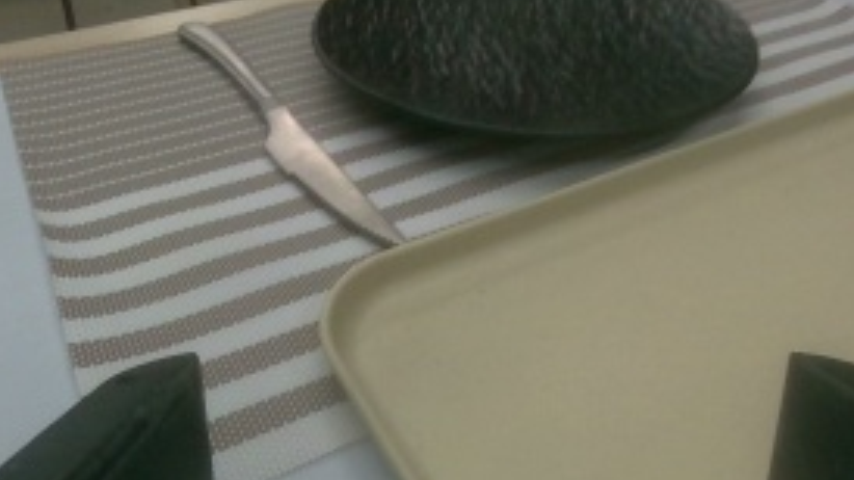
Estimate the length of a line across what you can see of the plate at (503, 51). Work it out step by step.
Real span ≈ 19.9 cm
Edges: (316, 52), (755, 52)
Span in the image = 755 - 316 = 439 px
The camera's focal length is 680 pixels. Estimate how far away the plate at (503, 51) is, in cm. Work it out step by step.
Depth = focal length · real span / span in the image = 680 · 19.9 / 439 = 30.8 cm
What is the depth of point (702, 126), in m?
0.299
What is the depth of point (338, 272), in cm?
23.4
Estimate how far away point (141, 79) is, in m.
0.331
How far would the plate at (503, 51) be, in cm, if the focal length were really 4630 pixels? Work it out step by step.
Depth = focal length · real span / span in the image = 4630 · 19.9 / 439 = 209.9 cm
